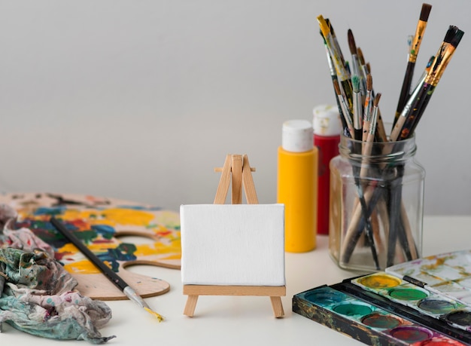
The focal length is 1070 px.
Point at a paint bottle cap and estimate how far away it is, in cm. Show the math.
Position in the image: (297, 136)
Opposite edges: (293, 120), (301, 151)
Apparent size = sqrt((301 - 293)^2 + (151 - 120)^2) = 32 px
Physical size: about 3.5 cm
Distance from the camera = focal length * physical size / apparent size = 1070 * 3.5 / 32 = 117.0 cm
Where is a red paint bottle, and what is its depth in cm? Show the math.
Position in the image: (326, 154)
Opposite edges: (323, 233), (327, 105)
Apparent size = sqrt((327 - 323)^2 + (233 - 105)^2) = 128 px
Physical size: about 14.5 cm
Distance from the camera = focal length * physical size / apparent size = 1070 * 14.5 / 128 = 121.2 cm
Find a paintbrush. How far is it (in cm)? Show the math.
Position in the image: (412, 59)
Opposite edges: (393, 124), (427, 4)
Apparent size = sqrt((427 - 393)^2 + (124 - 4)^2) = 125 px
Physical size: about 12.4 cm
Distance from the camera = focal length * physical size / apparent size = 1070 * 12.4 / 125 = 106.1 cm
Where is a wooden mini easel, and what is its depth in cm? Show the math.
Position in the image: (220, 197)
Opposite edges: (235, 154), (235, 295)
Apparent size = 295 - 154 = 141 px
Physical size: about 13.3 cm
Distance from the camera = focal length * physical size / apparent size = 1070 * 13.3 / 141 = 100.9 cm
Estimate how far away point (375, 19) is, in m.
1.461
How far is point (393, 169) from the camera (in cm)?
110.2
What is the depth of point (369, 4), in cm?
145.5
